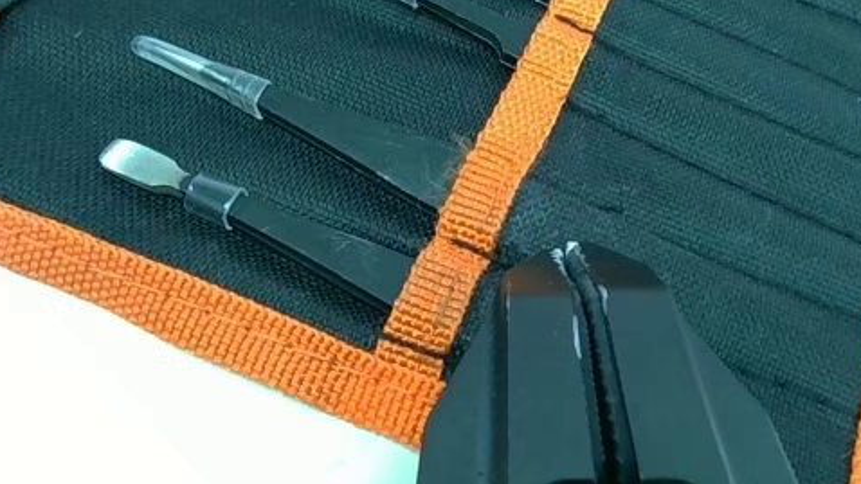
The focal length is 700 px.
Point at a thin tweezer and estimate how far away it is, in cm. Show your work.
Position in the image: (361, 267)
Edge pixels: (99, 158), (401, 285)
Size in the image = sqrt((401 - 99)**2 + (285 - 158)**2) = 328 px
Physical size ~ 5.2 cm
Depth = focal length * physical size / size in the image = 700 * 5.2 / 328 = 11.1 cm
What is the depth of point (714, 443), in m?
0.061
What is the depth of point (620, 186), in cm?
11.4
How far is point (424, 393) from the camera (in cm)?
9.6
